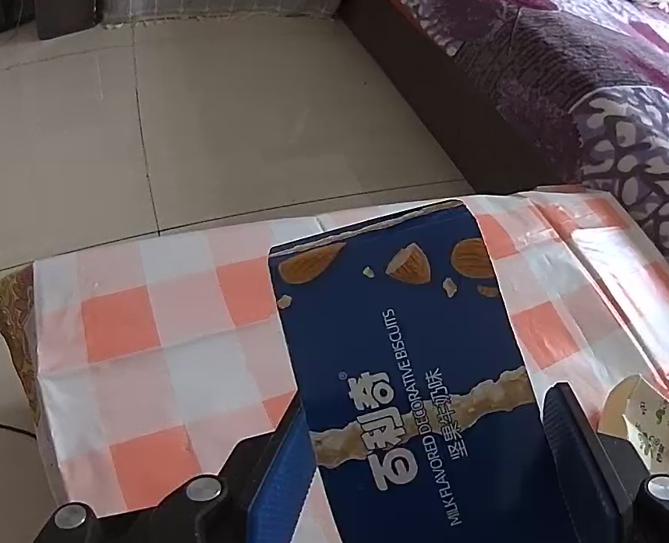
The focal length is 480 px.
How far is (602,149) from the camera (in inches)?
23.58

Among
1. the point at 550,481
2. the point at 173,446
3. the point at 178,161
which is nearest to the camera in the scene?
the point at 550,481

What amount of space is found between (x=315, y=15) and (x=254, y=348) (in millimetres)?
1180

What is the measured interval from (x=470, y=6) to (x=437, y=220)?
85.3 centimetres

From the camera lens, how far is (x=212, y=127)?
0.871m

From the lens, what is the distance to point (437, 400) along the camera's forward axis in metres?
0.104

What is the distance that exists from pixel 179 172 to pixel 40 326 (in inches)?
20.81

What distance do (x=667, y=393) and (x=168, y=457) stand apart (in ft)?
1.423

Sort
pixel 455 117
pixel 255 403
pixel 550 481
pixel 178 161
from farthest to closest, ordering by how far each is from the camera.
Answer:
pixel 455 117 > pixel 178 161 > pixel 255 403 > pixel 550 481

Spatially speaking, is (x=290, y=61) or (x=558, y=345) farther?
(x=290, y=61)

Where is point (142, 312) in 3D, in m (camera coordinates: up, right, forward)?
(-0.028, -0.142, 0.331)

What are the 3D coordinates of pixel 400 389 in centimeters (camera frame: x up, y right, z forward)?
(-2.7, 1.4, 10.6)

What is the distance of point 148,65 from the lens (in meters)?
0.946

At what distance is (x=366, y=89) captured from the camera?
1.056 meters

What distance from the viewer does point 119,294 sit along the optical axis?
13.20 inches

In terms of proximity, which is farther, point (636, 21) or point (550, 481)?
point (636, 21)

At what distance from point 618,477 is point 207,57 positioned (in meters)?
1.132

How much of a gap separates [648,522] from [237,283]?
33.0 centimetres

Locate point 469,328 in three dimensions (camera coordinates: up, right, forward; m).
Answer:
(-0.013, 0.031, 0.108)

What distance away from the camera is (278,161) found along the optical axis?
0.860 m

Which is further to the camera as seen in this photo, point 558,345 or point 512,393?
point 558,345

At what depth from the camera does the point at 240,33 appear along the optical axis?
3.606 ft

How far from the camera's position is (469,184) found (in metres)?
0.924
